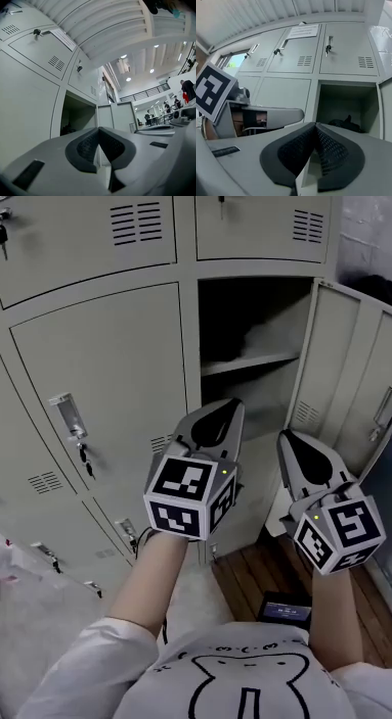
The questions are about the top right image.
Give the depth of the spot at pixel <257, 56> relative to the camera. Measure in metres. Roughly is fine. 0.55 metres
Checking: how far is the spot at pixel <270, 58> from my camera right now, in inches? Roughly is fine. 19 inches
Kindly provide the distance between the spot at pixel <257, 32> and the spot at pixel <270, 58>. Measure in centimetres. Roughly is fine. 178 centimetres
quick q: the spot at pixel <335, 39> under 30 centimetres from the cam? no
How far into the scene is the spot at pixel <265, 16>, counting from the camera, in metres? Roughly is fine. 1.33 metres
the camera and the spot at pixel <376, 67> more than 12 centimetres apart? yes
